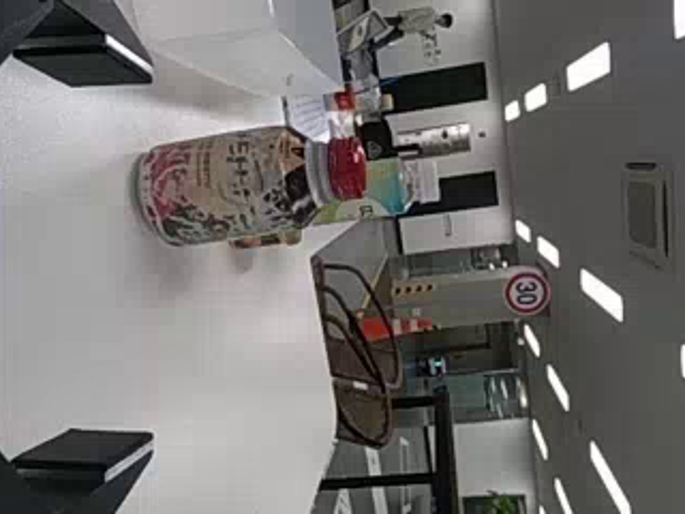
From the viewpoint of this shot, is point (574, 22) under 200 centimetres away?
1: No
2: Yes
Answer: 1
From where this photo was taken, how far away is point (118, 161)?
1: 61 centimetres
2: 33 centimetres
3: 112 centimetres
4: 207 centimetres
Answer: 2
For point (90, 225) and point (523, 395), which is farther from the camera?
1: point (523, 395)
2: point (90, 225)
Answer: 1
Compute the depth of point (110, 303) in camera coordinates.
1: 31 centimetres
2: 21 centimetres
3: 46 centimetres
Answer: 1
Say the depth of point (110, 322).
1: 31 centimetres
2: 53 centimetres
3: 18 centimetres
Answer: 1
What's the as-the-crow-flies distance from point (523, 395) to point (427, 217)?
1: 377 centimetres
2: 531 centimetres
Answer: 2
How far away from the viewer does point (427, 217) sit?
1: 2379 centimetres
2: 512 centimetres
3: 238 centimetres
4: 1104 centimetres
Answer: 4
